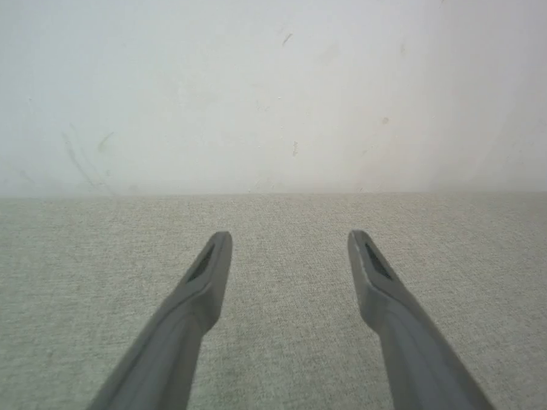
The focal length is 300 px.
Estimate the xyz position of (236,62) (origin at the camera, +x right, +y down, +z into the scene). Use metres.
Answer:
(-0.041, -0.159, 0.331)

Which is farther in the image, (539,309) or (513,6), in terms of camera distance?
(513,6)

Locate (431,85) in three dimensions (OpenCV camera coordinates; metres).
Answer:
(0.217, -0.165, 0.387)

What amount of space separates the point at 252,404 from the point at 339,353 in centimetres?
4.7

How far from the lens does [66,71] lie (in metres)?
0.311

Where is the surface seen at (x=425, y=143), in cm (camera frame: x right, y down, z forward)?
(23.5, -9.5, 44.2)

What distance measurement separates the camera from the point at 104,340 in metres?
0.153

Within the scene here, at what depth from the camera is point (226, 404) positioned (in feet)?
0.423

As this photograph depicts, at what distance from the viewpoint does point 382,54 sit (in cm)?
35.1

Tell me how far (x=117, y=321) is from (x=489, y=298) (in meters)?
0.221

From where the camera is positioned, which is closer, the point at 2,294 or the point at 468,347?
the point at 468,347

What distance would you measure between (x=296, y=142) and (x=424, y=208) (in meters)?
0.189

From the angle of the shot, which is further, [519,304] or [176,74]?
[176,74]

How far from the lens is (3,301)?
17.3cm

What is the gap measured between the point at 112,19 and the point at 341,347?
0.344m

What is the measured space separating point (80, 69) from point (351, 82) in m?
0.300

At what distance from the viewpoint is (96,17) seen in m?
0.287

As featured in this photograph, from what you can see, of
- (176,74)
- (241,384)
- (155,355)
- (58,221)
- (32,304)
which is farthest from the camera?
(176,74)

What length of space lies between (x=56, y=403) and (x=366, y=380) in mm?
132

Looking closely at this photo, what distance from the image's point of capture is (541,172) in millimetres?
531

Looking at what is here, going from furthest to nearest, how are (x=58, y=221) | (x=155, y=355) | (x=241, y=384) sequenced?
(x=58, y=221) > (x=241, y=384) > (x=155, y=355)

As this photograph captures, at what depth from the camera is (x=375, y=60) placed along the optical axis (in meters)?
0.355

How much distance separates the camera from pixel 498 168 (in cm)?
50.2
